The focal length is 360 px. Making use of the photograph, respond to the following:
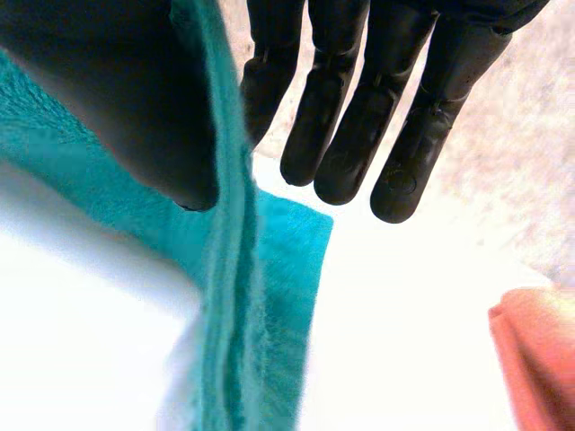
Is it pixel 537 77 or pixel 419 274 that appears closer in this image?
pixel 419 274

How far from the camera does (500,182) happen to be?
51.0cm

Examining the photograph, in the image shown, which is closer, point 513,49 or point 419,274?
point 419,274

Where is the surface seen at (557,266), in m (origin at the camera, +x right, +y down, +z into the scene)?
(0.405, 0.080, 0.520)

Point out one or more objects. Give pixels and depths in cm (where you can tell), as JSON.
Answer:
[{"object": "table", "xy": [404, 341]}, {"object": "orange cloth", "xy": [539, 355], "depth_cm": 21.8}, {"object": "green towel", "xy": [229, 297]}]

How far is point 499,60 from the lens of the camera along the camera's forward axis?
0.468 meters

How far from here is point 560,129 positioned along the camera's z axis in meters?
0.471

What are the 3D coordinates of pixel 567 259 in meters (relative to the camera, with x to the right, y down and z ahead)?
(0.415, 0.069, 0.514)

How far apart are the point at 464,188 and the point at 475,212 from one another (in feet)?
0.137

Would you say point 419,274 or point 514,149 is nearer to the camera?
point 419,274

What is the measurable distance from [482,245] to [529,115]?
7.75 inches

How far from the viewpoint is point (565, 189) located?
0.489m

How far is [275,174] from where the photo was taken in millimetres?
528

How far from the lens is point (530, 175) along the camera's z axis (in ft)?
1.629

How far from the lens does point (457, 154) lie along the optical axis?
515 millimetres

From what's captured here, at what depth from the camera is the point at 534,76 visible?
0.463m

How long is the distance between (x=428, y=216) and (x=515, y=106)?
191mm

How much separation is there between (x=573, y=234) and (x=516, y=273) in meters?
0.106
